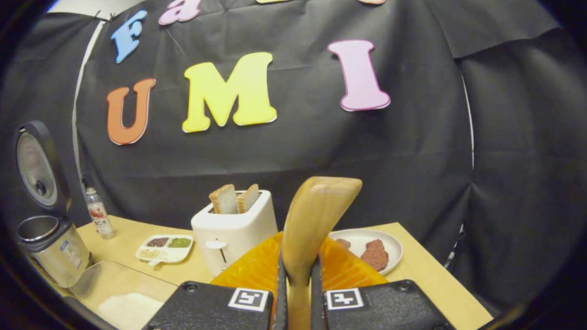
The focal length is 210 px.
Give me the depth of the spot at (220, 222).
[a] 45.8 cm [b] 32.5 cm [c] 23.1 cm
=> [b]
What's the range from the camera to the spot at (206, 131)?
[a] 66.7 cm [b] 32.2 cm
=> [a]
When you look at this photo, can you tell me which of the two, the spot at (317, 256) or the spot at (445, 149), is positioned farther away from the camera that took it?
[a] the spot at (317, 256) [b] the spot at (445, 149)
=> [b]
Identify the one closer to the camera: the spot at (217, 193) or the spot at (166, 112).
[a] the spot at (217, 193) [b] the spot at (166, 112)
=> [a]
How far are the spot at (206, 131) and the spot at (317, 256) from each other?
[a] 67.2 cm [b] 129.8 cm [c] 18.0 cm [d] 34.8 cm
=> [a]
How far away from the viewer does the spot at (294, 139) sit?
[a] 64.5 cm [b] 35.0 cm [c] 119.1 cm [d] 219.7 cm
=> [a]
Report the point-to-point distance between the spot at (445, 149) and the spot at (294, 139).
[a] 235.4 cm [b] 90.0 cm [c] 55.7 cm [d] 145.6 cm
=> [c]
